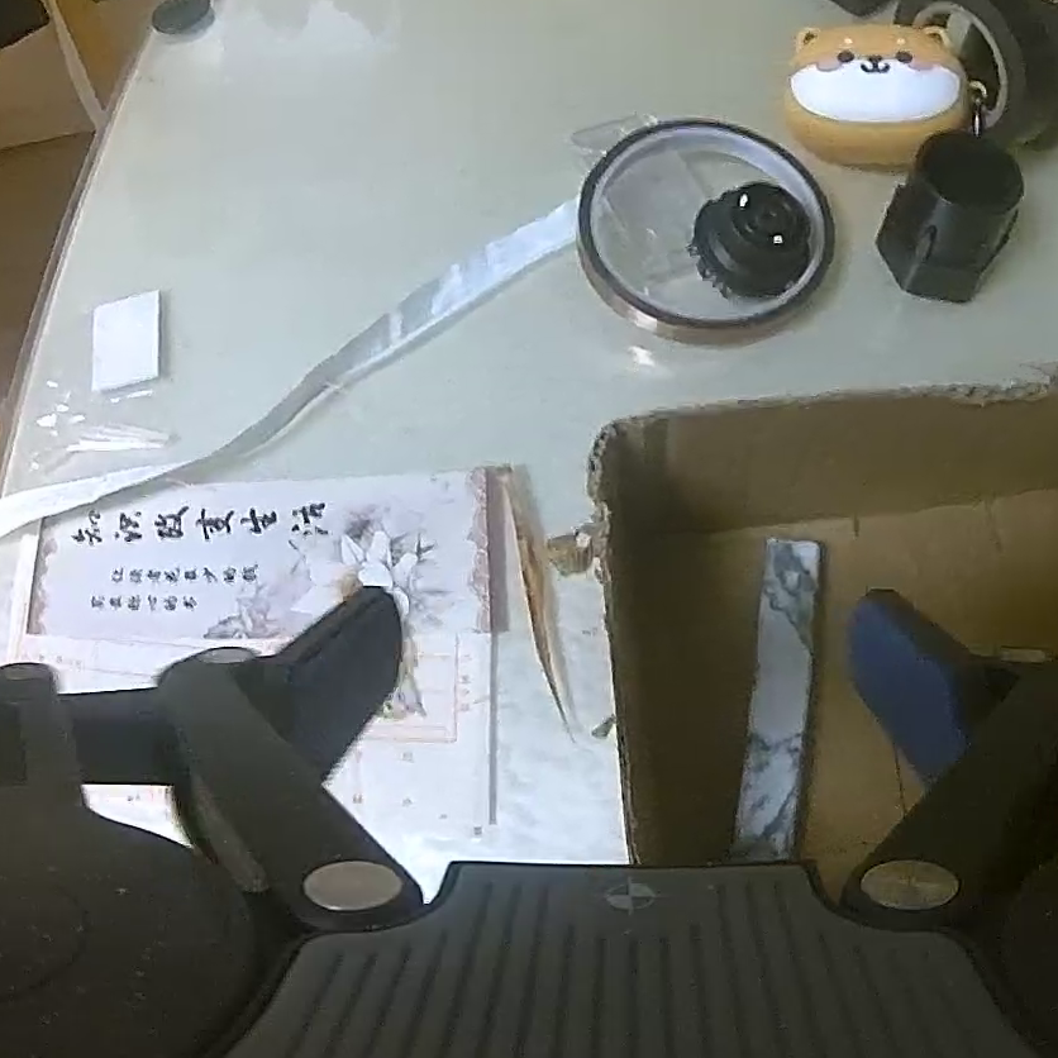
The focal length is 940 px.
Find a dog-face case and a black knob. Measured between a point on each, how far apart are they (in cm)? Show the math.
Dog-face case: pixel (878, 81), depth ≈ 30.9 cm
Black knob: pixel (708, 246), depth ≈ 30.4 cm
Gap across the image ≈ 8.7 cm
Depth gap = 30.9 - 30.4 = 0.5 cm
Distance = sqrt(gap across the image^2 + depth gap^2) = sqrt(8.7^2 + 0.5^2) = 8.7 cm
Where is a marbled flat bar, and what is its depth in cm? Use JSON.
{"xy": [784, 689], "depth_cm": 23.7}
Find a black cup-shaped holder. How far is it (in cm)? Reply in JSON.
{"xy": [954, 220], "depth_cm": 28.2}
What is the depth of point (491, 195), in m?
0.34
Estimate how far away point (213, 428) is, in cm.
28.9
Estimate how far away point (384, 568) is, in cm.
26.8
